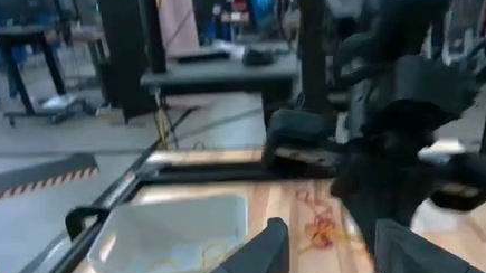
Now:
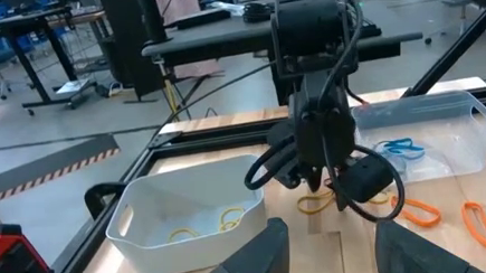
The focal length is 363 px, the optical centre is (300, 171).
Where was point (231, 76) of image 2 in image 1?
[221, 112]
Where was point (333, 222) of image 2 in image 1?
[311, 267]
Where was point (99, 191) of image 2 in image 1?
[82, 214]
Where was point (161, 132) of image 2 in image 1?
[149, 159]
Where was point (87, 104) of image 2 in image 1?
[72, 121]
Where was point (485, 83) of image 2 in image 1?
[462, 145]
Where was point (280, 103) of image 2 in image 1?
[269, 145]
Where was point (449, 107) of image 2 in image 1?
hidden
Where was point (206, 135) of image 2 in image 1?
[194, 168]
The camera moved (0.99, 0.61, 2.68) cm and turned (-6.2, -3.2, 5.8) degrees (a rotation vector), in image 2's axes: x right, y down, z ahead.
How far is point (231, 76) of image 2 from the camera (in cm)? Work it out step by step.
In image 1: (221, 112)
Lens distortion: small
Without the rotation = (221, 112) rotated by (6.2, 3.2, -5.8) degrees = (233, 79)
Disparity in y = 79 − 76 = 3 px, too small to triangulate
Depth ≈ 354.4 cm
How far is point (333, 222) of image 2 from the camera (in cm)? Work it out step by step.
In image 1: (311, 267)
Lens distortion: small
Without the rotation = (311, 267) rotated by (6.2, 3.2, -5.8) degrees = (338, 224)
Disparity in x = 338 − 333 = 5 px, too small to triangulate
Depth ≈ 50.0 cm
